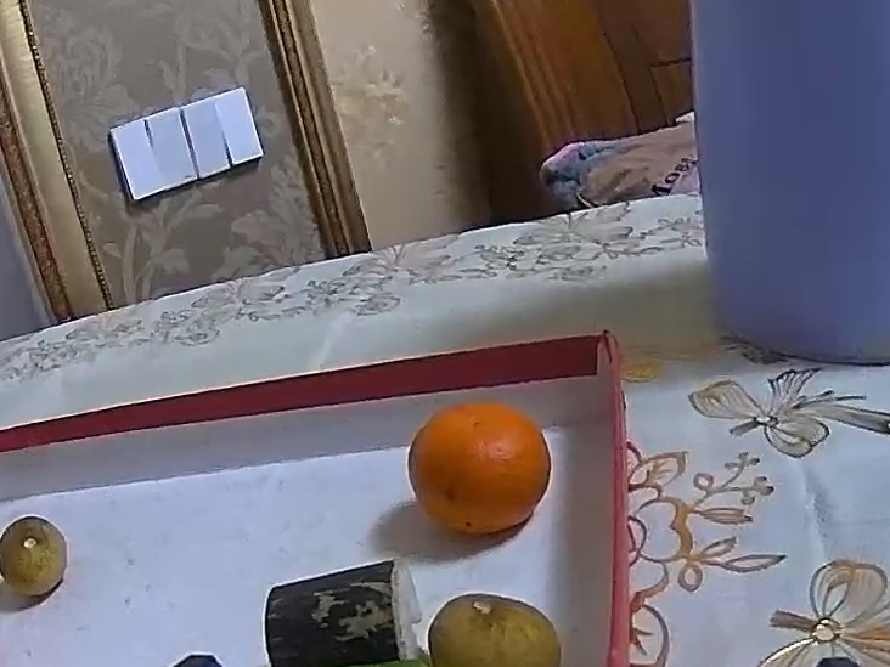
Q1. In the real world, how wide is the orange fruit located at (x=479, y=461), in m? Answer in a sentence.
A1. In reality, the orange fruit located at (x=479, y=461) is 0.043 m wide.

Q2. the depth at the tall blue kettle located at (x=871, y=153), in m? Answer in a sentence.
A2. Measured from the camera, the tall blue kettle located at (x=871, y=153) is 0.313 m away.

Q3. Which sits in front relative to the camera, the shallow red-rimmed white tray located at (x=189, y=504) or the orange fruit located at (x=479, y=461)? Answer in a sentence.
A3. Depth-wise, of the shallow red-rimmed white tray located at (x=189, y=504) and the orange fruit located at (x=479, y=461), the nearer is the orange fruit.

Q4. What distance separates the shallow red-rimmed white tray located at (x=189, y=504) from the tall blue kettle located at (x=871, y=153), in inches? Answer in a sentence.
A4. The distance separating the shallow red-rimmed white tray located at (x=189, y=504) and the tall blue kettle located at (x=871, y=153) is roughly 11.7 in.

